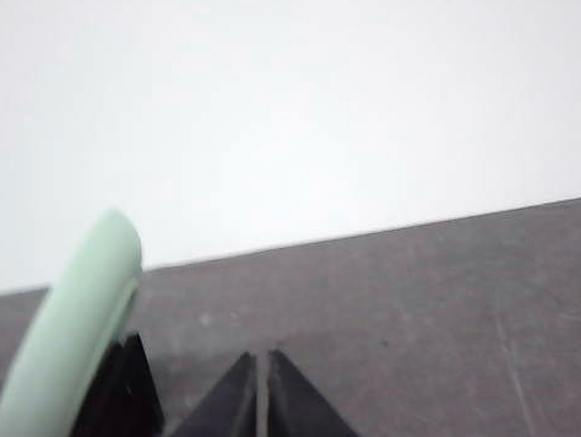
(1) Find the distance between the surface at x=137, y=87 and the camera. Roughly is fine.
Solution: around 0.69 meters
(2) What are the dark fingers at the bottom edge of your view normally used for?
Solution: Gripping and holding objects
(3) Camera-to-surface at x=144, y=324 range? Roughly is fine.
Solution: around 0.60 meters
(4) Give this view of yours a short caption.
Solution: Pale green object beside a dark, mostly bare surface
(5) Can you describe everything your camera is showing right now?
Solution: I see a dark greyish-brown surface with a plain, bright white area behind it. A pale green object with a rounded end pokes in at the left, with something black beside it. The dark tips of my gripper show at the bottom edge.
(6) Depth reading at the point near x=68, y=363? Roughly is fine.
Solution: around 0.26 meters
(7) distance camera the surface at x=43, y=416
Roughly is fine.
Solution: around 0.26 meters
